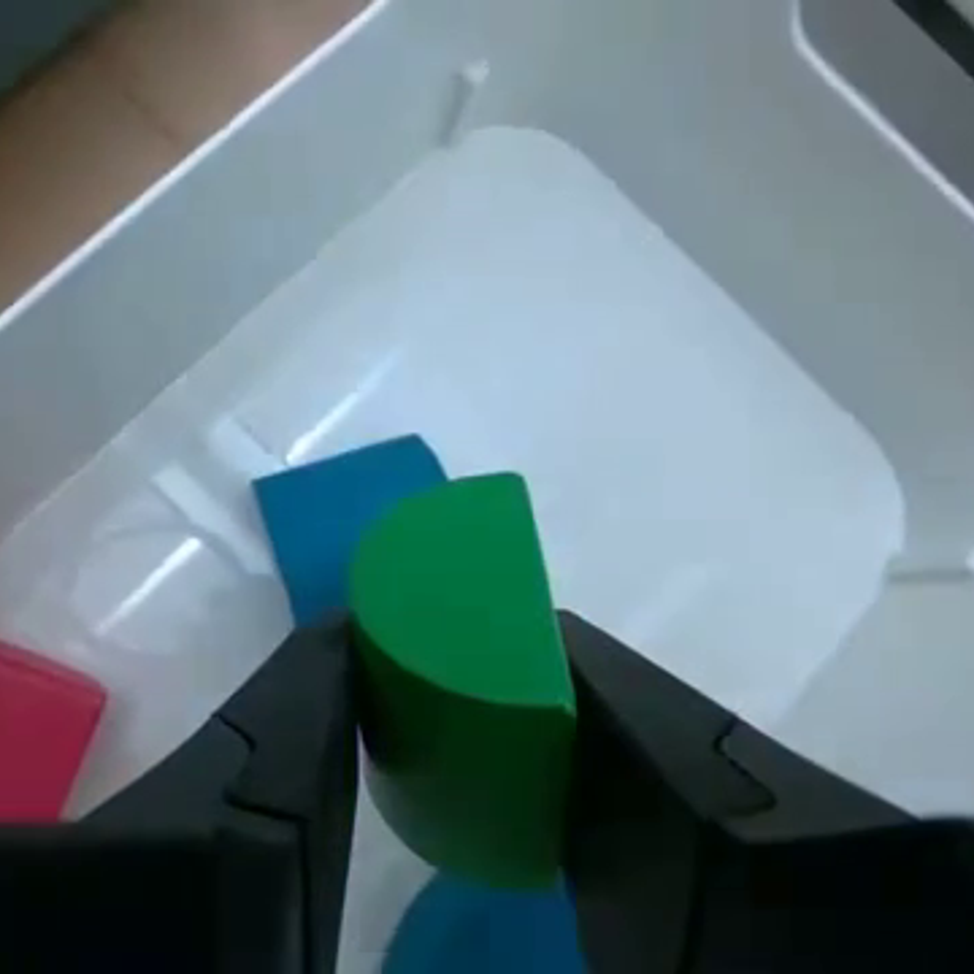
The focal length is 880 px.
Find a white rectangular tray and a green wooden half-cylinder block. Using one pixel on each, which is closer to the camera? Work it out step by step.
White rectangular tray: pixel (685, 515), depth ≈ 16.3 cm
Green wooden half-cylinder block: pixel (455, 664), depth ≈ 8.2 cm
Depths: 8.2 < 16.3
Closer to the camera: green wooden half-cylinder block
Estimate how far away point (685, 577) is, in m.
0.161
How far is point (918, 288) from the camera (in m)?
0.139
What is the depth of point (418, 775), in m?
0.087
